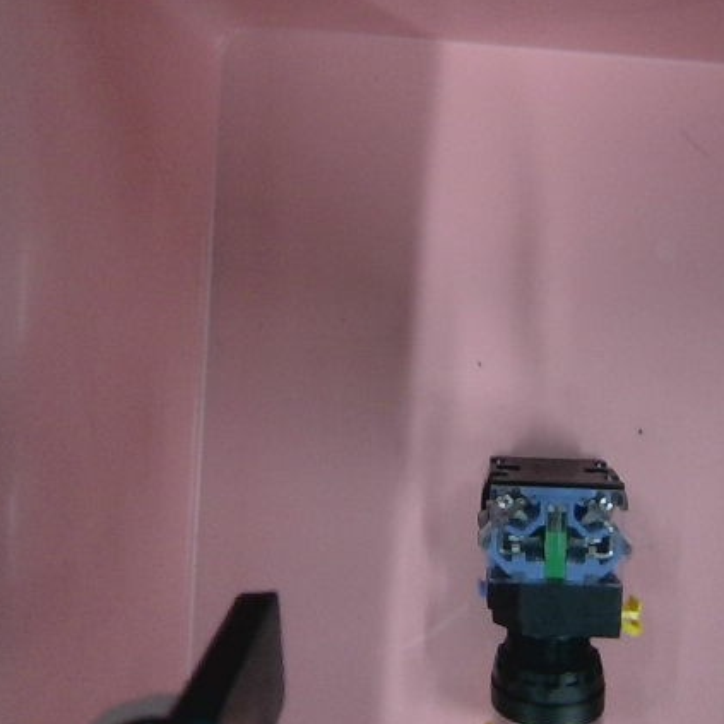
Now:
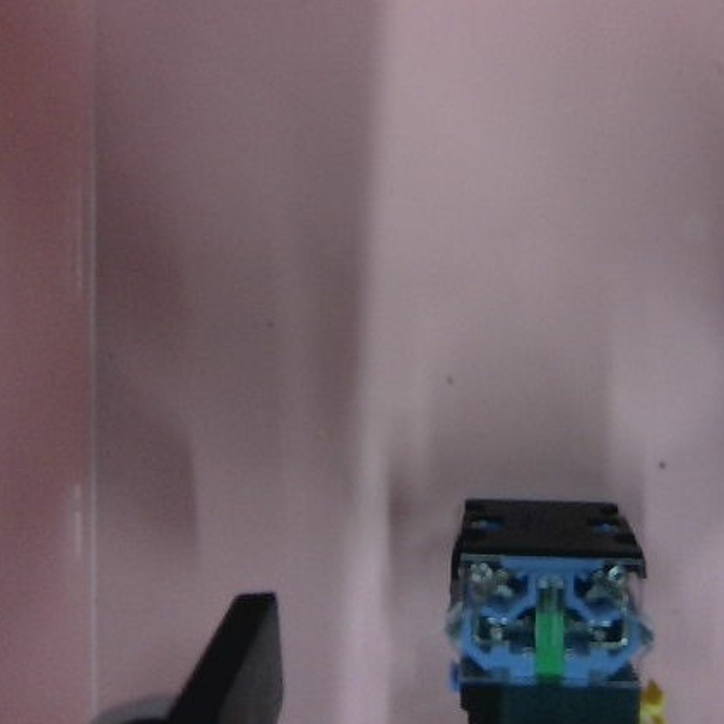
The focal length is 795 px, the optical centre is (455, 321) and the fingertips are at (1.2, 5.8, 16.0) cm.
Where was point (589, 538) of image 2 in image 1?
[585, 477]
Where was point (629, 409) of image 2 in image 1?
[615, 390]
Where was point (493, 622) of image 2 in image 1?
[513, 539]
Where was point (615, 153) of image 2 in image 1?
[606, 196]
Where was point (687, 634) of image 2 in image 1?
[658, 565]
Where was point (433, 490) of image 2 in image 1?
[465, 450]
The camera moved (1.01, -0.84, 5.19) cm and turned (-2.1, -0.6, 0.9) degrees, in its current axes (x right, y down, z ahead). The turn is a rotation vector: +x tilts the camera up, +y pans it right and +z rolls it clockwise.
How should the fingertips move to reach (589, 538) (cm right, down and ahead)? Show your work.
Match in image 1: (585, 477)
Lens distortion: small
With the camera's turn undone = (585, 477) rotated by (2.1, 0.6, -0.9) degrees = (595, 445)
Shift in y = 445 − 538 = -93 px
Pixels from centre = 445 − 321 = 124 px
Depth = (focal length × move down − pixels from centre × move ahead) / shift = (795 × (-0.84) − 124 × 5.19) / (-93) = (-667.8 − 643.56) / (-93) = -1311.36 / (-93) = 14.1 cm
Right of the camera = (x − centre x) × depth / focal length = (589 − 455) × 14.1 / 795 = 2.4 cm
Down from the camera = (y − centre y) × depth / focal length = (538 − 321) × 14.1 / 795 = 3.8 cm
Offset = (right, down, depth) − fingertips = (2.4, 3.8, 14.1) − (1.2, 5.8, 16.0) = (1.2, -2.0, -1.9) cm
Between the fingers? no
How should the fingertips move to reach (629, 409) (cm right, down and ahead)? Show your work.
Match in image 1: (615, 390)
Lens distortion: small
With the camera's turn undone = (615, 390) rotated by (2.1, 0.6, -0.9) degrees = (624, 358)
Shift in y = 358 − 409 = -51 px
Pixels from centre = 358 − 321 = 37 px
Depth = (focal length × move down − pixels from centre × move ahead) / shift = (795 × (-0.84) − 37 × 5.19) / (-51) = (-667.8 − 192.03) / (-51) = -859.83 / (-51) = 16.9 cm
Right of the camera = (x − centre x) × depth / focal length = (629 − 455) × 16.9 / 795 = 3.7 cm
Down from the camera = (y − centre y) × depth / focal length = (409 − 321) × 16.9 / 795 = 1.9 cm
Offset = (right, down, depth) − fingertips = (3.7, 1.9, 16.9) − (1.2, 5.8, 16.0) = (2.5, -3.9, 0.9) cm
Between the fingers? no
